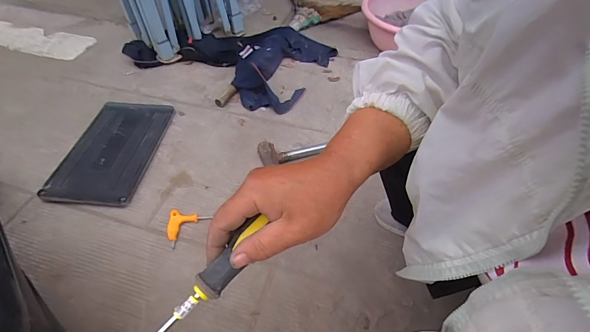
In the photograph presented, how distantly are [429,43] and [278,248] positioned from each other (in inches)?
9.44

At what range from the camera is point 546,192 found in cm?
21.7

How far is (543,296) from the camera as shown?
8.64 inches

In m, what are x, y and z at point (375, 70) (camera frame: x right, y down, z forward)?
(0.079, -0.094, 0.343)

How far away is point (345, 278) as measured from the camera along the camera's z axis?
701 millimetres

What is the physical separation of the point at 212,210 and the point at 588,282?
2.400ft

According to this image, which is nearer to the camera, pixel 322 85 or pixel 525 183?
pixel 525 183

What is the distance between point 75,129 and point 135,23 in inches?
17.77

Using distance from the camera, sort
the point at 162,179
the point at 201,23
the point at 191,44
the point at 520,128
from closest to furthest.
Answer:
the point at 520,128 → the point at 162,179 → the point at 191,44 → the point at 201,23

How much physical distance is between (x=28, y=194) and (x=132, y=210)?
0.27 m

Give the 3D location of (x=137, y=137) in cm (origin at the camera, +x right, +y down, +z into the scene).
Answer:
(-43.5, -7.9, 96.8)

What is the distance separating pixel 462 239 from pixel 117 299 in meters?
0.66

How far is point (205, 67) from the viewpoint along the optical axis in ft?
3.95

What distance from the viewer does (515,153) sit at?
233 millimetres

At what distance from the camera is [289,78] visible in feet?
3.77

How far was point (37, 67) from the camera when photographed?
3.998 ft

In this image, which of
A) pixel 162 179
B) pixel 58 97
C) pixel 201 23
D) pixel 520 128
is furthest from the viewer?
pixel 201 23

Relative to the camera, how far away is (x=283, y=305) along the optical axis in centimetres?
66.8

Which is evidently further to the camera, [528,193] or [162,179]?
[162,179]

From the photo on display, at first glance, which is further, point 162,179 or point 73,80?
point 73,80

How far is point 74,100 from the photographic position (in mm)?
1100

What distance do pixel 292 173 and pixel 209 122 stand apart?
757 millimetres

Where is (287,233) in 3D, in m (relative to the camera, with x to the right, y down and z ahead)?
(-0.006, 0.055, 0.283)
